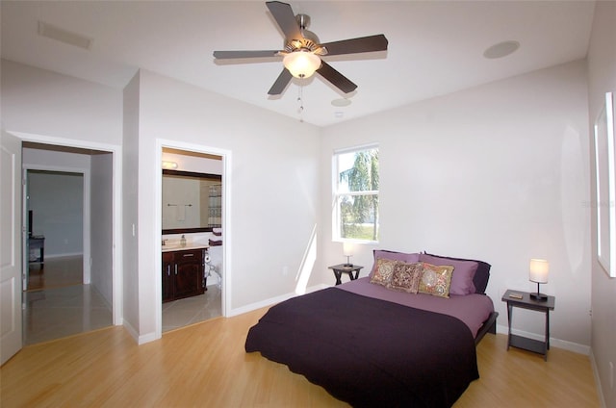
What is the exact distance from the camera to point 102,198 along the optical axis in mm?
4594

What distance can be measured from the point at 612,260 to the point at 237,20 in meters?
2.93

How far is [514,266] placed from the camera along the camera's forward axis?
321 cm

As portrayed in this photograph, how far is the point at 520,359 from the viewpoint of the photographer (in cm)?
272

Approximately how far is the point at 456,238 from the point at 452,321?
1583mm

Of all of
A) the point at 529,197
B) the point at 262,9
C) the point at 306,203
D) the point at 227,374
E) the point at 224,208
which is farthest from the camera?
the point at 306,203

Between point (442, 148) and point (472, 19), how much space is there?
178 cm

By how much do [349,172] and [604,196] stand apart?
11.1ft

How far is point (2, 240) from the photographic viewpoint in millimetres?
2695

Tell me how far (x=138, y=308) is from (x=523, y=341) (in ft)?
13.4

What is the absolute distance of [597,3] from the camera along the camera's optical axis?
202 cm

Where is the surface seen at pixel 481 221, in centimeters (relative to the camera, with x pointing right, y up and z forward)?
(209, -21, 344)

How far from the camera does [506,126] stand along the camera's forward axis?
3.27m

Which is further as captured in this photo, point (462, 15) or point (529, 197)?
point (529, 197)

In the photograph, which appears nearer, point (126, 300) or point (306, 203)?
point (126, 300)

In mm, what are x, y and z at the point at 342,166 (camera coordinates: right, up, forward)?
(606, 657, 5078)

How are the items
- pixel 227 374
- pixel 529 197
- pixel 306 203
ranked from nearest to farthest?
1. pixel 227 374
2. pixel 529 197
3. pixel 306 203

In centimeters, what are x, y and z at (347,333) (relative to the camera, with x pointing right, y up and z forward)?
(30, -97, 215)

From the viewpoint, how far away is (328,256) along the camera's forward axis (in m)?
5.13

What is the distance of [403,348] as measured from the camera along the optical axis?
75.7 inches

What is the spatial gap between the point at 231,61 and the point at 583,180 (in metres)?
3.52

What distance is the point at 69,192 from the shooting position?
8.91 metres

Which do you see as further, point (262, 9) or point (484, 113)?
point (484, 113)
